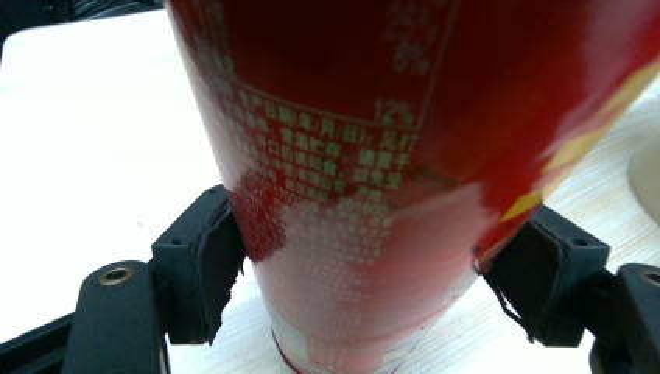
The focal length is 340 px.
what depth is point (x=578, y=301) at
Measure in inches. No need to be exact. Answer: about 3 in
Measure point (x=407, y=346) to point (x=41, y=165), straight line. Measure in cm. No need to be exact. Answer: about 29 cm
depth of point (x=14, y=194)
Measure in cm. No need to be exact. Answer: about 23 cm
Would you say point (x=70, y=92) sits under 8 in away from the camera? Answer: no
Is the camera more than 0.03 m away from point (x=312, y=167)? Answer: yes
